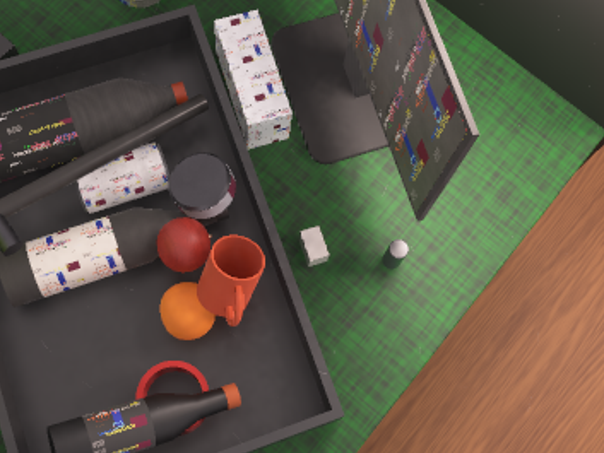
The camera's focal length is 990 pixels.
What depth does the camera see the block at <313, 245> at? about 1.34 m
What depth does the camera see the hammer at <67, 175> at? about 1.28 m
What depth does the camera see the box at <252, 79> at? about 1.34 m
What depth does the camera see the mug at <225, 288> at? about 1.23 m
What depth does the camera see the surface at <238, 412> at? about 1.32 m
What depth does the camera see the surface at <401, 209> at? about 1.40 m
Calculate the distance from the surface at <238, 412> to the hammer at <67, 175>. about 0.38 m
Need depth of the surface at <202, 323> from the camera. about 1.28 m
